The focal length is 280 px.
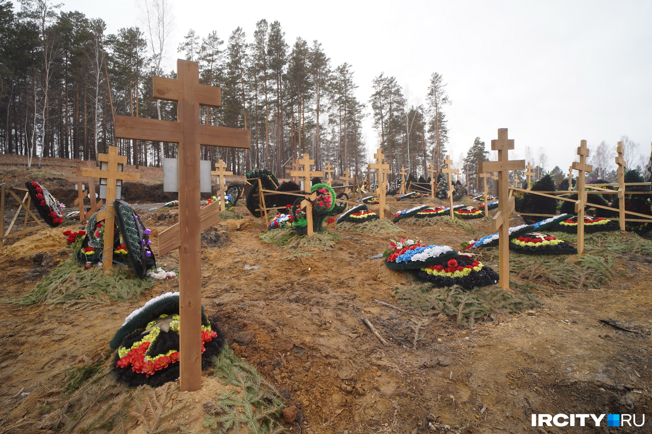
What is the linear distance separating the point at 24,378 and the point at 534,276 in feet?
24.4

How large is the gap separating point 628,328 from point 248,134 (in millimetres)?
4827

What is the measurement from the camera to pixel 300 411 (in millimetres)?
2363

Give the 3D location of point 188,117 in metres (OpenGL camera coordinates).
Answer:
(-1.08, 0.78, -2.21)

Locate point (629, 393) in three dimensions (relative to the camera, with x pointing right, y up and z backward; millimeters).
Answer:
(2440, -1423, -2271)

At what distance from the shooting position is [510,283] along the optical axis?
4.84 meters

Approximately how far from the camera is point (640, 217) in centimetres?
809

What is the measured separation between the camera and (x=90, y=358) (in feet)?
9.48

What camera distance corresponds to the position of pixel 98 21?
2097cm

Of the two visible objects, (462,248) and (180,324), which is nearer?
(180,324)

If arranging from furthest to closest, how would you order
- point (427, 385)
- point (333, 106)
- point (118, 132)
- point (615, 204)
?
point (333, 106) > point (615, 204) > point (427, 385) > point (118, 132)

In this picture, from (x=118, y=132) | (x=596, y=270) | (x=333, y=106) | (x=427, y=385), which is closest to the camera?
(x=118, y=132)

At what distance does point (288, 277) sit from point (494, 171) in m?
4.30

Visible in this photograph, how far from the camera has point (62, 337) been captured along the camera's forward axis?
347 cm

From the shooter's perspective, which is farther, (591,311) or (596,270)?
(596,270)

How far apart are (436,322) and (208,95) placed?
381cm

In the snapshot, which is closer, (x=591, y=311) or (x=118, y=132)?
(x=118, y=132)

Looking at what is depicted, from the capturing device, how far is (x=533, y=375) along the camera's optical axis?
260cm

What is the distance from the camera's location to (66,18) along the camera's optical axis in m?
21.5

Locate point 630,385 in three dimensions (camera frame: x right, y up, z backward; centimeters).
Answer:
(255, -141, -237)

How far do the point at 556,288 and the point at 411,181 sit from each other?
1988 centimetres

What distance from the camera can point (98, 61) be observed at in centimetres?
1948

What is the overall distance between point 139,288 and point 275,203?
25.3ft
